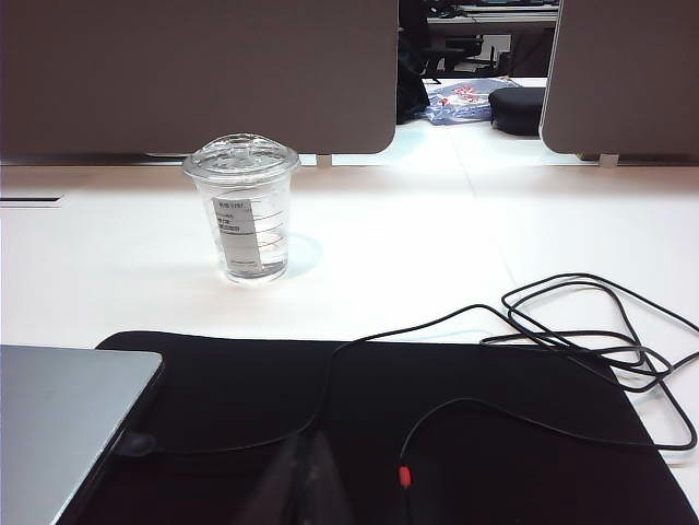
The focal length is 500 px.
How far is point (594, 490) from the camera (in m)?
0.256
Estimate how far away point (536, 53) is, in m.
2.432
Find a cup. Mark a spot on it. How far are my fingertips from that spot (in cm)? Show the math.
Where the fingertips would meet: at (309, 454), depth ≈ 9.6 cm
Cup: at (241, 172), depth ≈ 39.8 cm
Forward = object depth − fingertip depth = 39.8 − 9.6 = 30.2 cm
Right of the fingertips ≈ -8.2 cm
Down from the fingertips ≈ -10.8 cm
Straight-line distance = √(forward² + right² + down²) = √(30.2² + (-8.2)² + (-10.8)²) = 33.1 cm
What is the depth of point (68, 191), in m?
0.669
